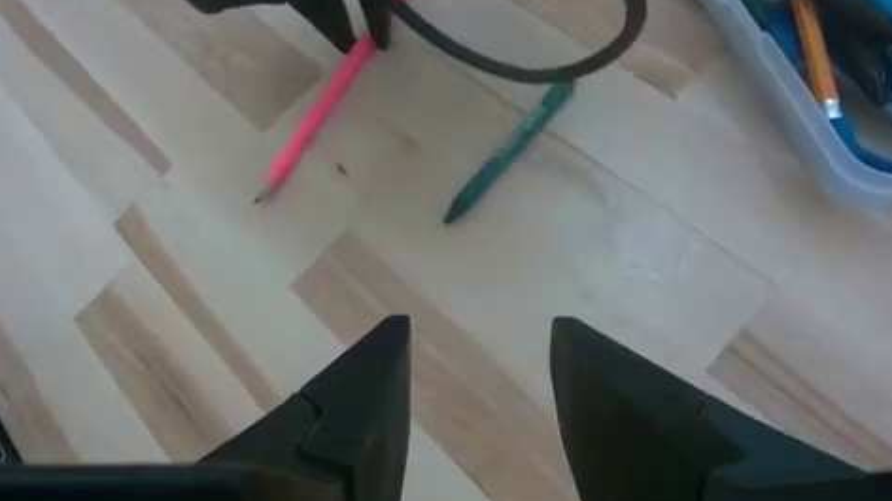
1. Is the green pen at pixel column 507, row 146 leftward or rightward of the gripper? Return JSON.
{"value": "right"}
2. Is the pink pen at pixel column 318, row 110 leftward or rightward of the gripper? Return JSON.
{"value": "left"}
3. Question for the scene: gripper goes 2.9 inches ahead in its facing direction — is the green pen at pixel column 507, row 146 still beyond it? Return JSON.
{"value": true}
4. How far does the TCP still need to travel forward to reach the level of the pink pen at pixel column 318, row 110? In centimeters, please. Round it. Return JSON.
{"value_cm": 22}
